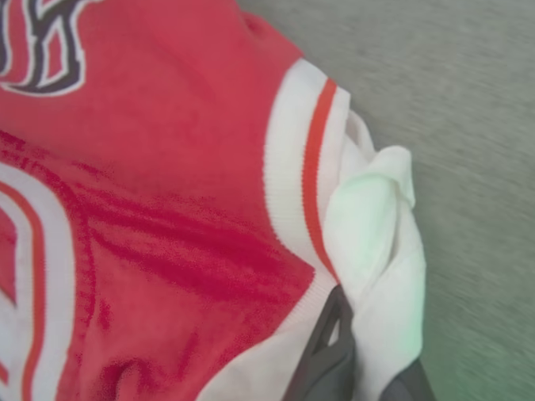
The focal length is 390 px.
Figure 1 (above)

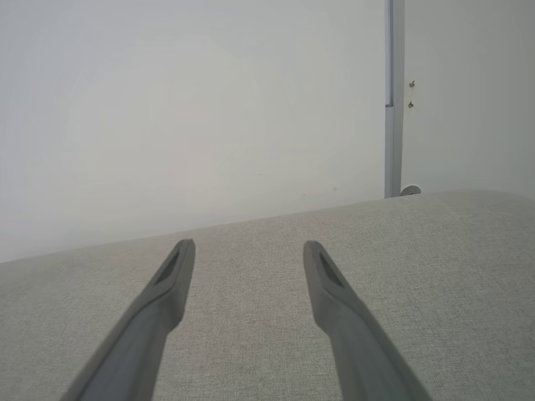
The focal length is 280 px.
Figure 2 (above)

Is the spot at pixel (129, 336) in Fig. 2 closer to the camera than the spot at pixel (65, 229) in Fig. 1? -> yes
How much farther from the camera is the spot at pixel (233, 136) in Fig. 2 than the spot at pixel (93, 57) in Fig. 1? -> 0.354 metres
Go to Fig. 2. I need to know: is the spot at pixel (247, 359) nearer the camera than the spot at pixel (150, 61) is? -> yes
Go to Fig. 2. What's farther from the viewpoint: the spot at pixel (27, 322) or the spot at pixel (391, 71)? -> the spot at pixel (391, 71)
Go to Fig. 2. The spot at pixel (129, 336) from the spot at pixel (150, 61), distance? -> 0.512 metres
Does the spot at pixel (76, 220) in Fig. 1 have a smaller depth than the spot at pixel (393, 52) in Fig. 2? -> yes
